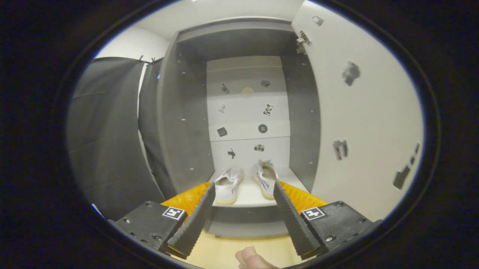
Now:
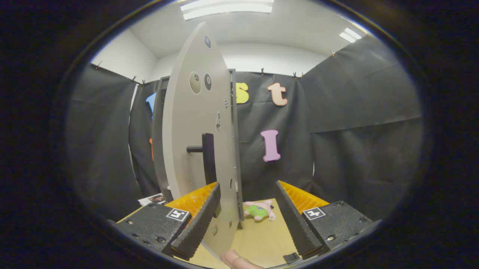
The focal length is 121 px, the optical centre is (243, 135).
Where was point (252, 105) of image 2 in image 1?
hidden
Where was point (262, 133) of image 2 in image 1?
hidden
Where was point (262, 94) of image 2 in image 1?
hidden
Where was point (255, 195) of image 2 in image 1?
hidden
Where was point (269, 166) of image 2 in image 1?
hidden
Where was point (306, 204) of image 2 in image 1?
on the gripper
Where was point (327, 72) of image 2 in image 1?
out of view
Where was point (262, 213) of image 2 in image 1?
hidden
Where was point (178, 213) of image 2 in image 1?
on the gripper
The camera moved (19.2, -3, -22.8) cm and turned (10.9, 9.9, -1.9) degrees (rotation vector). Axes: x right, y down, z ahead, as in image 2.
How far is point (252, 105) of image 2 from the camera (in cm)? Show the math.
Same point in image 1: hidden, so can't triangulate
Depth ≈ 104.9 cm
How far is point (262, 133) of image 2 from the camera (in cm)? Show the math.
Same point in image 1: hidden, so can't triangulate
Depth ≈ 102.9 cm
